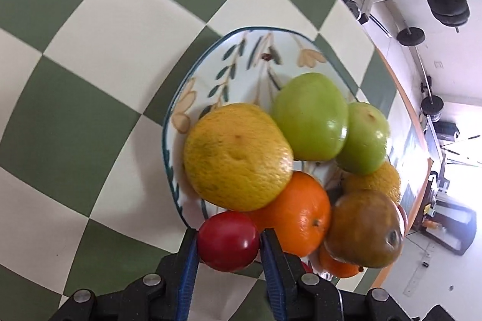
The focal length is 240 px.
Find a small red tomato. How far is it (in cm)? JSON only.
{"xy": [227, 241], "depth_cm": 10.6}
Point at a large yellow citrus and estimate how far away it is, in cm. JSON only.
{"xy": [237, 158], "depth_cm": 12.2}
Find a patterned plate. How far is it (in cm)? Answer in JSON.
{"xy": [226, 66], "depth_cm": 14.7}
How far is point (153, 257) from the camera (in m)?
0.157
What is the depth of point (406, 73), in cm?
163.9
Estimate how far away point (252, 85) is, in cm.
15.2
